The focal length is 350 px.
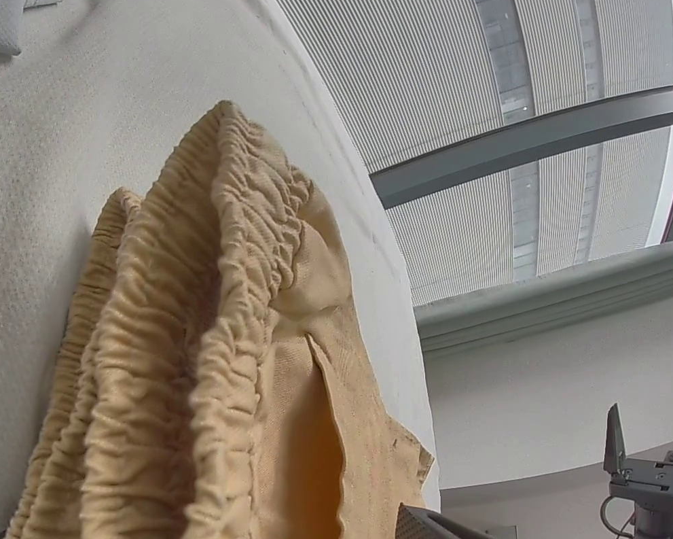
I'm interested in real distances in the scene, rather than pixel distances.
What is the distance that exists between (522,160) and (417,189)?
41.8 cm

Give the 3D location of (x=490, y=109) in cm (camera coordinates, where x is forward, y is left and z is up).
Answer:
(131.4, -59.5, 59.8)

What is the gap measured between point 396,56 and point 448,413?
1700 millimetres

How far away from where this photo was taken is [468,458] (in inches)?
68.65

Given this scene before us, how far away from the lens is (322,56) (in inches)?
43.56

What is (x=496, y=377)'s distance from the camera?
1911mm

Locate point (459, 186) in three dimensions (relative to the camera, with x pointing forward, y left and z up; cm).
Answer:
(142.6, -48.6, 32.7)

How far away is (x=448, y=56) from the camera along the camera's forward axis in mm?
1162

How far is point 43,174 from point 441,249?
166.9cm

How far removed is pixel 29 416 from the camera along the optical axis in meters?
0.050

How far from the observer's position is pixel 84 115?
0.314 feet

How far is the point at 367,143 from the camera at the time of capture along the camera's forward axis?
1.372 meters

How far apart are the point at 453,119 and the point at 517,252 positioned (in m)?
0.698

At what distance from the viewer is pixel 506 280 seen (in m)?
1.801

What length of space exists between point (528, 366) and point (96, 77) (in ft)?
7.209

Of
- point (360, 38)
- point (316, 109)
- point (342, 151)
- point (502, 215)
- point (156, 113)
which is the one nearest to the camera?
point (156, 113)

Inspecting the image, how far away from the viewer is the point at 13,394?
1.92 inches

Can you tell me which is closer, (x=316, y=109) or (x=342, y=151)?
(x=316, y=109)

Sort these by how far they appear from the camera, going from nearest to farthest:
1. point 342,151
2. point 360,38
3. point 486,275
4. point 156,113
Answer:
point 156,113
point 342,151
point 360,38
point 486,275

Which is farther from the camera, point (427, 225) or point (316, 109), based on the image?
point (427, 225)

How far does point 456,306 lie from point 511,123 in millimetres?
872

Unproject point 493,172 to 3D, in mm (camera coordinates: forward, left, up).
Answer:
(1380, -610, 375)

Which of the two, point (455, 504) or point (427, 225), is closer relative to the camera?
point (427, 225)
